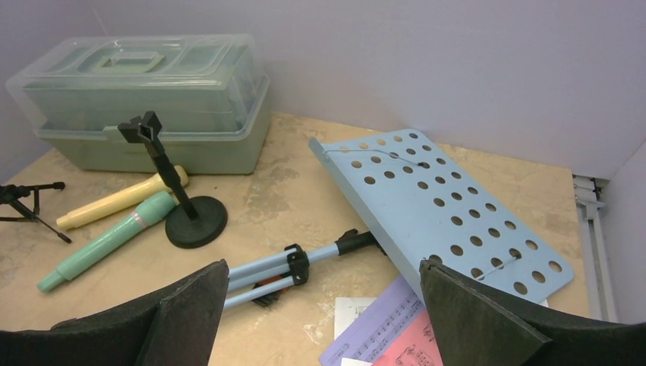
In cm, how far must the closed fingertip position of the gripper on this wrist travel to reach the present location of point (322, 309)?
36.6

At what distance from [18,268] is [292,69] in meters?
0.624

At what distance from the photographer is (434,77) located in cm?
61.7

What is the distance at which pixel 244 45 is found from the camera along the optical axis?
62.2 centimetres

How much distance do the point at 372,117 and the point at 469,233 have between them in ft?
1.107

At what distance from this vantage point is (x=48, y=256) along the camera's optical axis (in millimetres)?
571

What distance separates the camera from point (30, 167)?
73.5 cm

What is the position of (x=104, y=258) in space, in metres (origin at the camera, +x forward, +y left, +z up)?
(0.561, 0.385, -0.123)

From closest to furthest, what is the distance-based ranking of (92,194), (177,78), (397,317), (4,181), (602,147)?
(397,317), (177,78), (602,147), (92,194), (4,181)

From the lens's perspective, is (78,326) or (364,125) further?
(364,125)

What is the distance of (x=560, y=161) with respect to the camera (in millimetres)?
635

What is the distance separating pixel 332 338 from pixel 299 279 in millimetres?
93

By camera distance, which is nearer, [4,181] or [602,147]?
[602,147]

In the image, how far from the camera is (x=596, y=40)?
0.481 meters

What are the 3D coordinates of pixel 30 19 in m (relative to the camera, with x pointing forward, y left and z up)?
(0.696, 0.635, 0.356)

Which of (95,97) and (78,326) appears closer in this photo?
(78,326)

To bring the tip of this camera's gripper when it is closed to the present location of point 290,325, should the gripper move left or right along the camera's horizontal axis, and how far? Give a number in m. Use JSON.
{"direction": "left", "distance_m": 0.052}

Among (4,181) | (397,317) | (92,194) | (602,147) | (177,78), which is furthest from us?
(4,181)

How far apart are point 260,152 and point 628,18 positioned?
2.107ft

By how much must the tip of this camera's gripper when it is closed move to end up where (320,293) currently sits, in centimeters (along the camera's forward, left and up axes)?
(35.3, 1.1, -12.4)

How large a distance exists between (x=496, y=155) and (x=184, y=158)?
24.49 inches

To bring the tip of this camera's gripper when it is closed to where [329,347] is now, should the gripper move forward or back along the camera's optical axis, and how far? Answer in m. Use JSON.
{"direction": "forward", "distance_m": 0.297}

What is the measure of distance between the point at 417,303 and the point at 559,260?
0.767 feet

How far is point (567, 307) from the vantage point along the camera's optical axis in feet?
1.512

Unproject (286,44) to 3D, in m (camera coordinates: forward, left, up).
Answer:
(0.687, 0.089, 0.297)

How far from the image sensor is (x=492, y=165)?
0.653m

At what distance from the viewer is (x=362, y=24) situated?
23.56 inches
